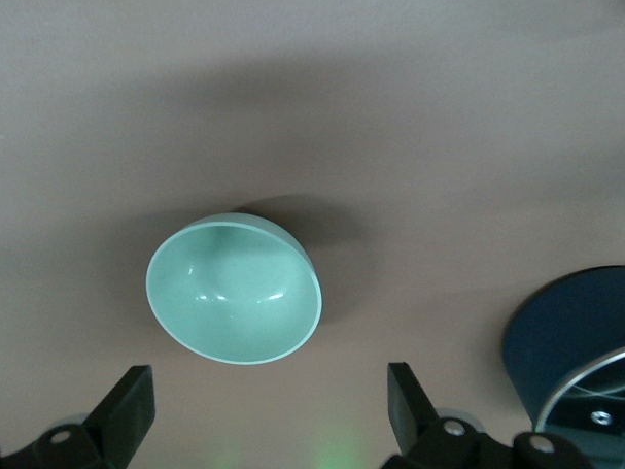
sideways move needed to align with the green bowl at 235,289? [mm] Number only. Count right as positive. -43
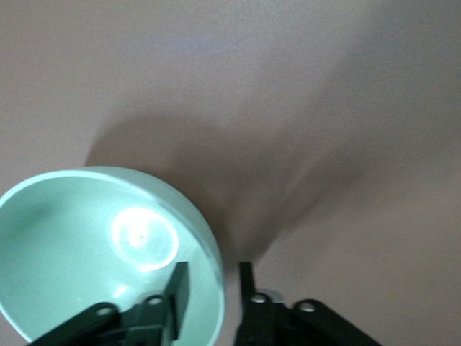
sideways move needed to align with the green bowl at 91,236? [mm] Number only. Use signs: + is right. -78
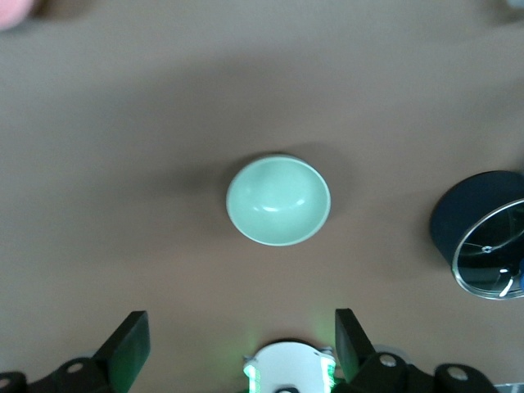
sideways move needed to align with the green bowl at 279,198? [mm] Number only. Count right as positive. +37
